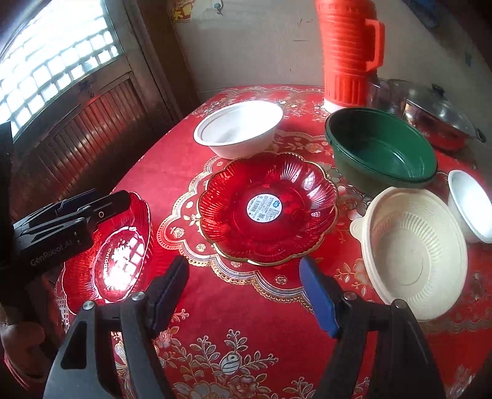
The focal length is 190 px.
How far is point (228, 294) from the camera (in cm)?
18.4
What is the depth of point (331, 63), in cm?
26.9
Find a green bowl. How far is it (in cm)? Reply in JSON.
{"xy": [381, 150], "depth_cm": 25.4}
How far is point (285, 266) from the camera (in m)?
0.191
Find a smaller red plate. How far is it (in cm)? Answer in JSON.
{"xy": [267, 209], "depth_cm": 23.5}
